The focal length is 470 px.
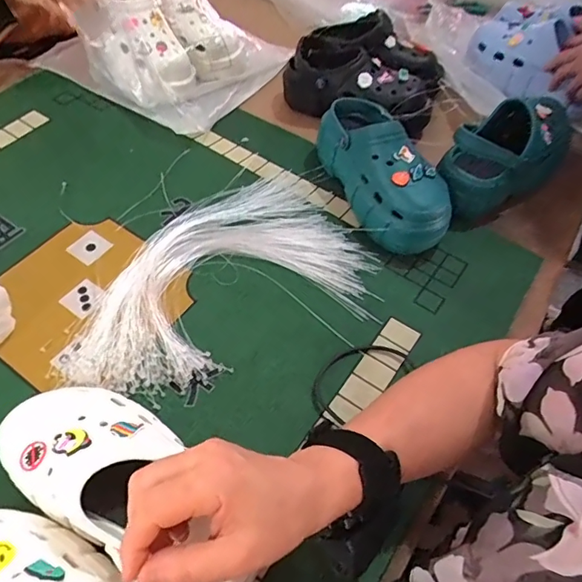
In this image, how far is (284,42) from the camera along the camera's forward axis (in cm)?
98.4

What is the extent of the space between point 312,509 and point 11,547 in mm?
235

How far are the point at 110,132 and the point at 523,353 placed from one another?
66.3cm

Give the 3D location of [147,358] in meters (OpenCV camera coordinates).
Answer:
(-0.154, 0.072, 0.510)

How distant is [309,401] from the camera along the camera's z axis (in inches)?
19.90

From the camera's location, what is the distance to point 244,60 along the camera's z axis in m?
0.841

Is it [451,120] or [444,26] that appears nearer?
[451,120]

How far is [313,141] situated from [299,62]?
0.126 metres

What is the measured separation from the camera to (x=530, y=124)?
2.043 ft

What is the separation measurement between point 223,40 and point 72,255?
47.8cm

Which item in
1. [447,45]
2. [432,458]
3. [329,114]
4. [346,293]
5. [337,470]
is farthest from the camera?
[447,45]

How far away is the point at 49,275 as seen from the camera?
59.0cm

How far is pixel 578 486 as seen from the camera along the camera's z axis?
0.270 metres

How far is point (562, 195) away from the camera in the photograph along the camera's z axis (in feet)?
2.587

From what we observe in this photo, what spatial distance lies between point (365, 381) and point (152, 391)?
0.758 feet

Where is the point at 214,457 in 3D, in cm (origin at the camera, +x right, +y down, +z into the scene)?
(-4.4, 9.5, 27.1)

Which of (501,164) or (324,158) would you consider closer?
(501,164)

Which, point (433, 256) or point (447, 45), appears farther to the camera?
point (447, 45)

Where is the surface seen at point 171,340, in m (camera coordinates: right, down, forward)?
(-0.130, 0.054, 0.517)

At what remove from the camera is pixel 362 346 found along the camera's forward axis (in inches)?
21.62

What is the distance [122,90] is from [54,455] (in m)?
0.607

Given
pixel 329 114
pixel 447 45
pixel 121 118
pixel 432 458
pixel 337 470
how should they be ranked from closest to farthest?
pixel 337 470
pixel 432 458
pixel 329 114
pixel 121 118
pixel 447 45

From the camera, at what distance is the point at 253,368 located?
0.527m
